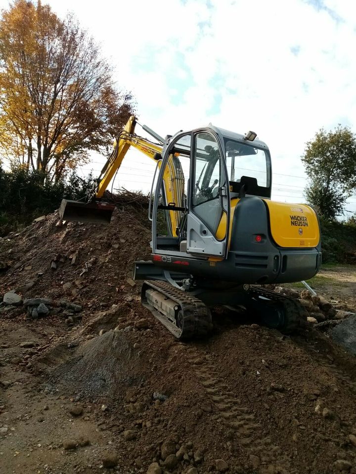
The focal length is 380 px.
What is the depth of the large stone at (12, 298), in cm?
715.2
